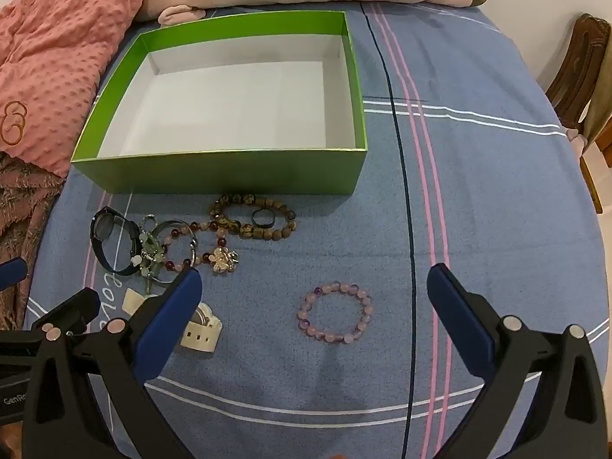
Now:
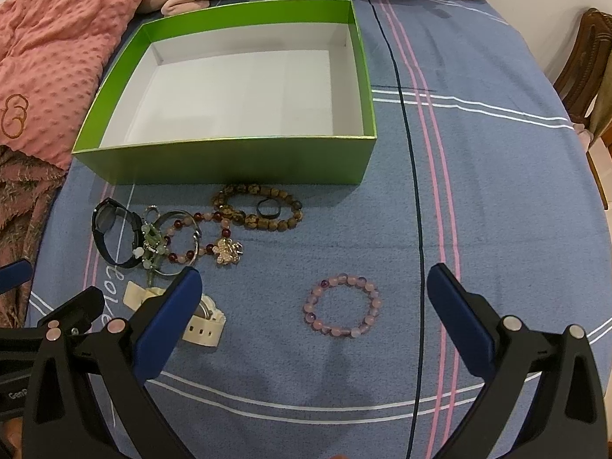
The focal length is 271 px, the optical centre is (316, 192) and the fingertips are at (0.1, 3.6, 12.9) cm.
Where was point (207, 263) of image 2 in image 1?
[204, 271]
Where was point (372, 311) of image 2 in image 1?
[365, 318]
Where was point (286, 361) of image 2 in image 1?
[281, 366]
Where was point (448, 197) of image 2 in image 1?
[439, 206]
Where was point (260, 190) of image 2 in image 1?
[255, 201]
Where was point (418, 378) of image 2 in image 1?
[411, 383]
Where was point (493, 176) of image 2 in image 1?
[484, 185]
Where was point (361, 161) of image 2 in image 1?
[352, 172]
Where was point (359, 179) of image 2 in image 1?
[351, 189]
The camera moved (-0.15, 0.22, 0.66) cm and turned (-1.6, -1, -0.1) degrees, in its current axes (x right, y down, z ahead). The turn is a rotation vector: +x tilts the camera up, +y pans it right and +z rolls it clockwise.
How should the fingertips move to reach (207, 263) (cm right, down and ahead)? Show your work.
In image 1: (204, 271)
Lens distortion: too large to triangulate
Depth ≈ 21.3 cm
Right of the camera ≈ -9.3 cm
Down from the camera ≈ 6.0 cm
From the fingertips = (right, down, depth) - fingertips = (-9.3, 6.0, 21.3) - (0.1, 3.6, 12.9) = (-9.4, 2.4, 8.4) cm
Would the fingertips close on that exact spot? no
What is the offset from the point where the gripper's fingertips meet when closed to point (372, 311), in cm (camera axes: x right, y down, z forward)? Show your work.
In image 1: (365, 318)
Lens distortion: too large to triangulate
Depth ≈ 19.6 cm
Right of the camera ≈ 4.5 cm
Down from the camera ≈ 9.4 cm
From the fingertips = (right, down, depth) - fingertips = (4.5, 9.4, 19.6) - (0.1, 3.6, 12.9) = (4.4, 5.8, 6.7) cm
Would the fingertips close on that exact spot? no
